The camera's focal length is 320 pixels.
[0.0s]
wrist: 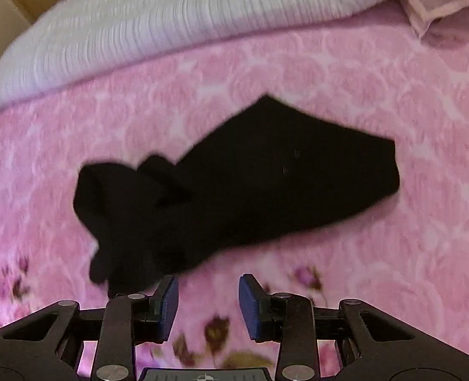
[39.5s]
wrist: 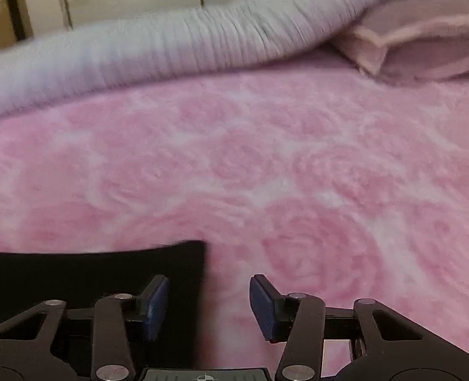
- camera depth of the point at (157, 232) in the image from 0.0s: 0.554 meters.
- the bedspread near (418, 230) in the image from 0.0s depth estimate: 0.452 meters.
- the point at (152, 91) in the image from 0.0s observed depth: 0.781 meters.
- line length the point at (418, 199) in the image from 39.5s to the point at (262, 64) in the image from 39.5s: 0.445 meters.
